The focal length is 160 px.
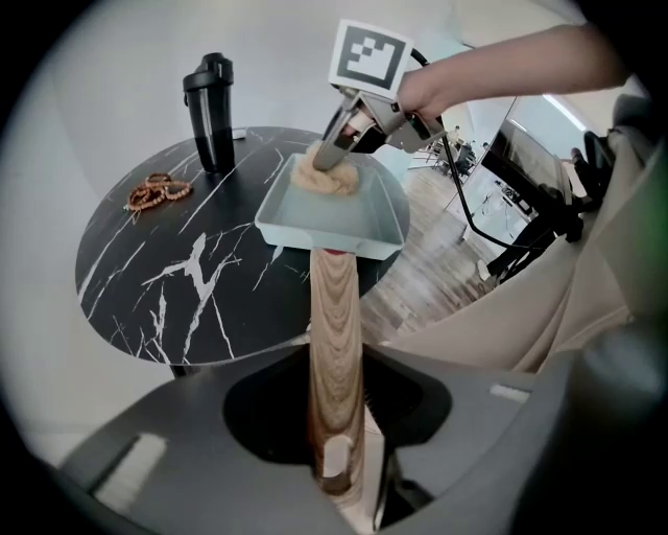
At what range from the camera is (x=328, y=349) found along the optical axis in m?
0.092

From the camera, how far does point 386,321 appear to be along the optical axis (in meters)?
0.935

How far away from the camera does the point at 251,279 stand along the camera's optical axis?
14.8 centimetres

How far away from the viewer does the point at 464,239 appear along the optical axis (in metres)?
1.689

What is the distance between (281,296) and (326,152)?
189mm

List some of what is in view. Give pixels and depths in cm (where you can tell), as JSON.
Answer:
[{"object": "brown bead string", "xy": [157, 191]}, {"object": "light wooden handle", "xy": [335, 346], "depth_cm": 9.3}, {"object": "tall black bottle", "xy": [211, 103]}]

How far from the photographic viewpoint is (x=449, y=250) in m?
1.470

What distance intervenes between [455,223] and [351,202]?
2.407 metres

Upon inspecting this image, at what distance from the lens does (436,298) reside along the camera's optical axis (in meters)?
1.103

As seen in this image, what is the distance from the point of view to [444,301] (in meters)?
1.102

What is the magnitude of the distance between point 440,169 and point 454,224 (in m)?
2.628

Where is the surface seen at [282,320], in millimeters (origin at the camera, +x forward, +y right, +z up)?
(134, -46, -49)

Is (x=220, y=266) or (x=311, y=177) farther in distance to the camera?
(x=311, y=177)

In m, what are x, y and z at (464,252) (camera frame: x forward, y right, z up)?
(1.536, 1.560, 0.166)

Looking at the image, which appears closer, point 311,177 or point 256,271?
point 256,271

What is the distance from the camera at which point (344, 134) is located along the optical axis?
0.508 ft

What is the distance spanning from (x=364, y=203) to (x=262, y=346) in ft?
0.825

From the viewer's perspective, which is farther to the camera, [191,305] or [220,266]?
[220,266]
